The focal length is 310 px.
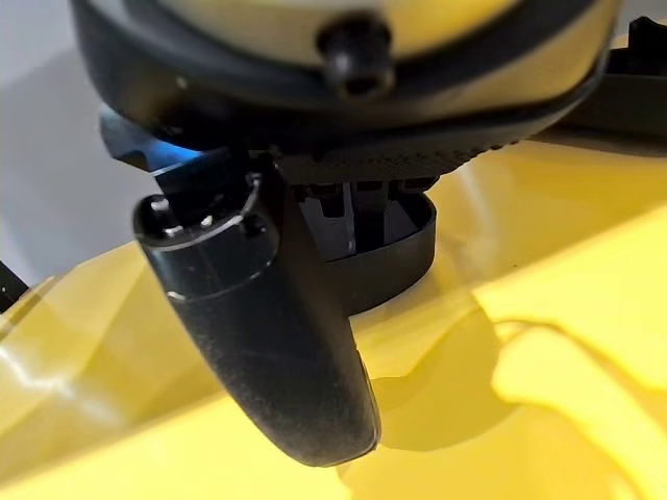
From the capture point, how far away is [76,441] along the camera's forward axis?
0.16 metres

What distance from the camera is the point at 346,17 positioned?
40 mm

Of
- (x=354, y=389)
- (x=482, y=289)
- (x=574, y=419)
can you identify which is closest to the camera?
(x=354, y=389)

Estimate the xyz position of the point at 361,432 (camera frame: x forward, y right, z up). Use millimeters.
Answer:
(73, 7, -40)

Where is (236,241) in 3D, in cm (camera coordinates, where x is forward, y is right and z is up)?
(4.8, -1.5, 0.3)

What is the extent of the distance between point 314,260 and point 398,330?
9.5 centimetres

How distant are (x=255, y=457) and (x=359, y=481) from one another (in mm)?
42

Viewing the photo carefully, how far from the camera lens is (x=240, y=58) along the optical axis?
42 mm

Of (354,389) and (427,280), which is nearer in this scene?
(354,389)

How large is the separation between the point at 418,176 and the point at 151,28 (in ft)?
0.19

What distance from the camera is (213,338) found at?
0.06 metres

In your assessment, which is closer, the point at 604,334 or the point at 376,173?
the point at 376,173

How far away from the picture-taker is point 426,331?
13.8 cm

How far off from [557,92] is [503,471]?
97 millimetres

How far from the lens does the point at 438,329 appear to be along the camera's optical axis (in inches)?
5.38

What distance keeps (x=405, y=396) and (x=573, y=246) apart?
103mm

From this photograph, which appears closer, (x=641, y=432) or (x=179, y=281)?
(x=179, y=281)

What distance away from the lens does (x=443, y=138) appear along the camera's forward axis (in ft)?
0.18

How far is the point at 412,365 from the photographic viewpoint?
12.8cm

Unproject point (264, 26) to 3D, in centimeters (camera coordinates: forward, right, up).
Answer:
(4.0, -0.9, 2.9)

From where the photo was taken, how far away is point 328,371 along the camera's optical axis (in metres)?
0.06

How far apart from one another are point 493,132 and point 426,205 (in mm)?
102

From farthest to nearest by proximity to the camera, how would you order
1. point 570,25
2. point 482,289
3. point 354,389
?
point 482,289
point 354,389
point 570,25
